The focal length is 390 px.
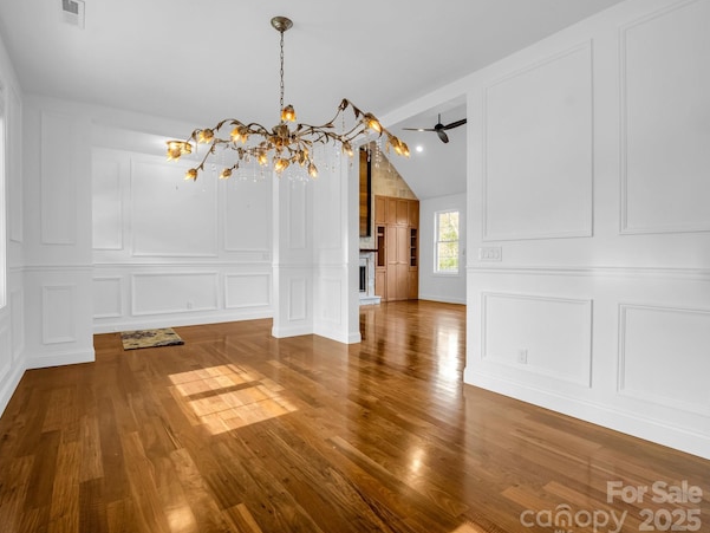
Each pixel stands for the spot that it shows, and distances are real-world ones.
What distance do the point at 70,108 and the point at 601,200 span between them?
5.08 metres

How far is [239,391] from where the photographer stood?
3.28 metres

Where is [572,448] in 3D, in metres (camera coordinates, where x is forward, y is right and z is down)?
(2.33, 1.28, 1.07)

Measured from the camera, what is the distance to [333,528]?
1.61m

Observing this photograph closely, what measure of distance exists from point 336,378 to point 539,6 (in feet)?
10.7

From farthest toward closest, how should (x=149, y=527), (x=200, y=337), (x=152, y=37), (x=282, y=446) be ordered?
(x=200, y=337), (x=152, y=37), (x=282, y=446), (x=149, y=527)

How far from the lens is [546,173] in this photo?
2990 mm

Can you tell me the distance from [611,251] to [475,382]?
154cm

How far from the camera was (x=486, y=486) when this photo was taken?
1.93 meters

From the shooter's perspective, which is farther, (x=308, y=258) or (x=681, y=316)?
(x=308, y=258)

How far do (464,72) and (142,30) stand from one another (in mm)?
2627

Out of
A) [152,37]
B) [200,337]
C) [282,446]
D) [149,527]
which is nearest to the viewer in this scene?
[149,527]

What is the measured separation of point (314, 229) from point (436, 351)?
8.07ft

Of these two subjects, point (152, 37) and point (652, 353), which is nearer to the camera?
point (652, 353)

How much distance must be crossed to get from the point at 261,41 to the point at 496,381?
333 cm

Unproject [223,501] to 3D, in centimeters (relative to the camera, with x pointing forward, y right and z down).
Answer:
(179, -60, 108)

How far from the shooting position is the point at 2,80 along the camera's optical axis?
2.97m

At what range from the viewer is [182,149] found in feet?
9.44

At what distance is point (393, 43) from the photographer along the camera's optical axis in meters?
3.08

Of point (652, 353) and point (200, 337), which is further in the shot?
point (200, 337)

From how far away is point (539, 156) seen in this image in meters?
3.03

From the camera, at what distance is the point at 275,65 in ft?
11.3

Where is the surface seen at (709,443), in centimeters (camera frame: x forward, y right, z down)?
(223, 199, 99)
